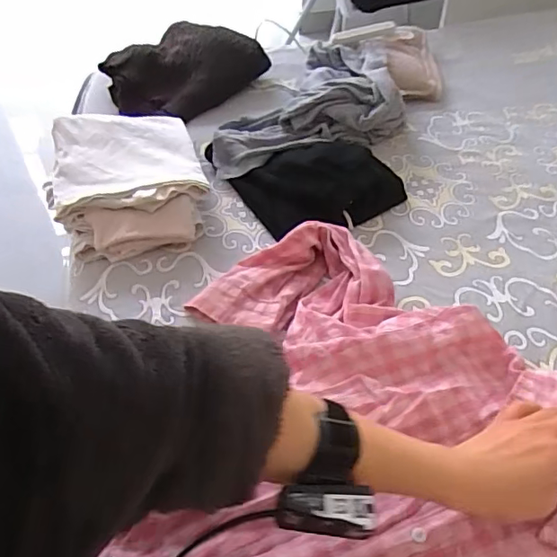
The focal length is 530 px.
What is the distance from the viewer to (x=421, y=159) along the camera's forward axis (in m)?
0.853

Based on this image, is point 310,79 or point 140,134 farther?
point 310,79

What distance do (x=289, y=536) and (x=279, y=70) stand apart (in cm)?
86.1

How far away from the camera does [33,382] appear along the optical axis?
27.5cm

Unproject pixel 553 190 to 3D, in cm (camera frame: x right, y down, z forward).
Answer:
(41.1, -13.1, 78.6)

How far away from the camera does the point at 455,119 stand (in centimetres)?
92.4

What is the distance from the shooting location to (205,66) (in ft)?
3.116

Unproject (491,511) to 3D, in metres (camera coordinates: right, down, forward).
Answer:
(0.167, 0.182, 0.411)

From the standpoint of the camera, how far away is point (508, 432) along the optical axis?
0.450 meters

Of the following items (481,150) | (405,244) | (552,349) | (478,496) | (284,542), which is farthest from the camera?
(481,150)

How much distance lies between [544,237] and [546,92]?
0.442 meters

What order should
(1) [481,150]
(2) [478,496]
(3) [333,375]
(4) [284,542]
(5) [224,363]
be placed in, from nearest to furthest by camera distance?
1. (5) [224,363]
2. (2) [478,496]
3. (4) [284,542]
4. (3) [333,375]
5. (1) [481,150]

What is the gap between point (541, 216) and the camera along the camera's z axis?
753 mm

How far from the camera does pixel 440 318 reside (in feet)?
1.856

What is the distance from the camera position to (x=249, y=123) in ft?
2.871

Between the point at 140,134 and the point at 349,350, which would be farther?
the point at 140,134

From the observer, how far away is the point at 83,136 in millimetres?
785

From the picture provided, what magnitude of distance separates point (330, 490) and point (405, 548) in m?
0.123

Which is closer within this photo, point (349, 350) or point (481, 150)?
point (349, 350)

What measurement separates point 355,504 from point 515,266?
1.425ft

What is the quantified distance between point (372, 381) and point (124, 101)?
69.5 centimetres

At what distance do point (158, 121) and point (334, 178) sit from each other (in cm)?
32.0

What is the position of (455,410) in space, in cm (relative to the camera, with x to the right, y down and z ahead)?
(17.3, 12.8, 51.3)
